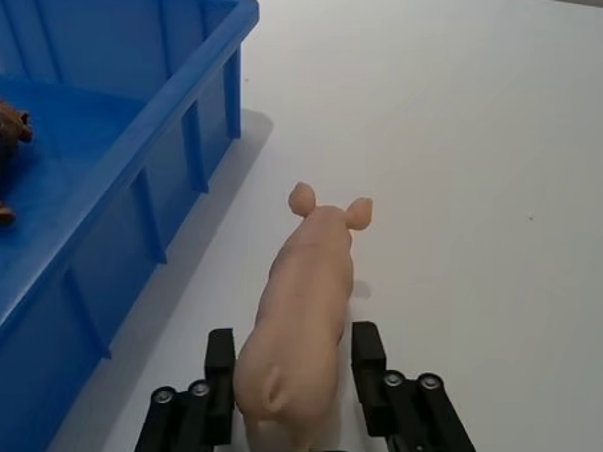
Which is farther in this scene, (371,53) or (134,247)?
(371,53)

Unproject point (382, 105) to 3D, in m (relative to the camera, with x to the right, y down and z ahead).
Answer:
(0.050, -0.076, 0.327)

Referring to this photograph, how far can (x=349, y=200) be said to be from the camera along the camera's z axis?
26.2 centimetres

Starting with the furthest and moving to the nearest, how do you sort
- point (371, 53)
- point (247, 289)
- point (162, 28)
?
point (371, 53) > point (162, 28) > point (247, 289)

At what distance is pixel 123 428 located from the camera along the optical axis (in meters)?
0.174

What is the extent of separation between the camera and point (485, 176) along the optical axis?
0.934 feet

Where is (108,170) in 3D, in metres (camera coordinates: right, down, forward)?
(-0.059, -0.017, 0.157)

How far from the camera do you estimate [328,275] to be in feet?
0.543

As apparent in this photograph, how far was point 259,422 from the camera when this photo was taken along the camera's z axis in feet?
0.490

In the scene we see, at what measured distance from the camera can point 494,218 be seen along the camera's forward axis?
0.263 m

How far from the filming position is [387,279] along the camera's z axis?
0.757 ft

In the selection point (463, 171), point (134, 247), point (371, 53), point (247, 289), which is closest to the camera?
point (134, 247)

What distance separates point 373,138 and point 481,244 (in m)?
0.090

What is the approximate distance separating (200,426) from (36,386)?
0.175 ft

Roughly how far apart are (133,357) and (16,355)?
0.061m

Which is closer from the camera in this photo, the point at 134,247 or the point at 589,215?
the point at 134,247

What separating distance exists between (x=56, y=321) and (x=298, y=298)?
0.233 feet

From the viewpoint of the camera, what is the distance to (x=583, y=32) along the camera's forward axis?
1.345 feet

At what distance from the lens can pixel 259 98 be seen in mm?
322

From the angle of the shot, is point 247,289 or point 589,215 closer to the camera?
point 247,289

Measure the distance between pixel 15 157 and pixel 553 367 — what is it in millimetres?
267

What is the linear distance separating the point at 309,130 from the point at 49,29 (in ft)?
0.515

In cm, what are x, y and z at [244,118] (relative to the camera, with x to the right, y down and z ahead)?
(-3.4, -6.3, 30.6)
